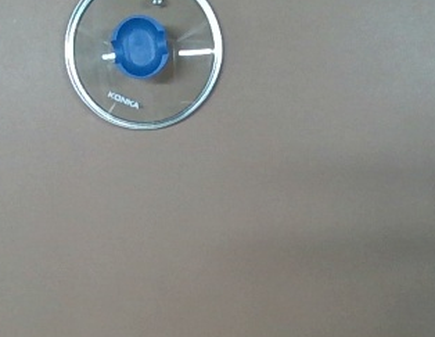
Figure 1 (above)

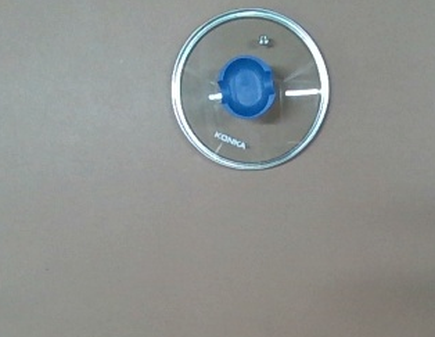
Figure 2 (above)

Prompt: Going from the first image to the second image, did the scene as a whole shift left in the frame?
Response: no

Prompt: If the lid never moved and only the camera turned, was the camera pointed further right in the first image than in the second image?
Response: yes

